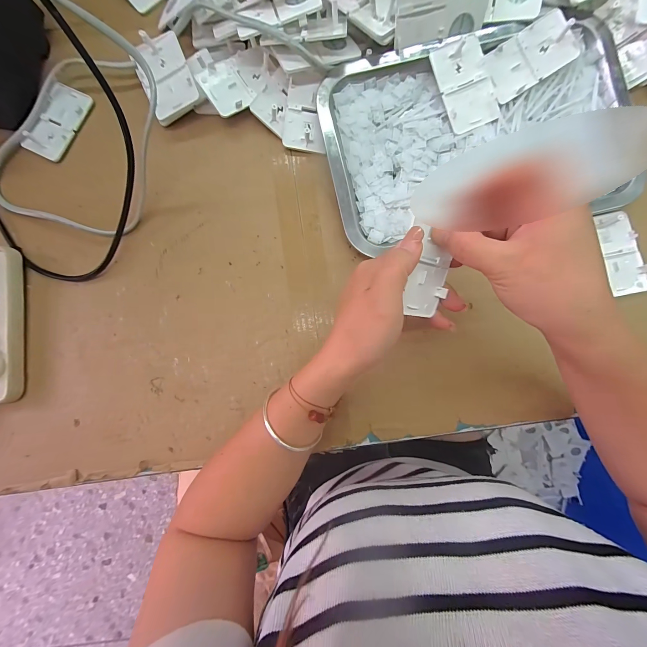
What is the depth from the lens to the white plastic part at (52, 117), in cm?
31.9
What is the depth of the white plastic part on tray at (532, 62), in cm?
28.8
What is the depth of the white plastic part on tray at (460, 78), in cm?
29.2
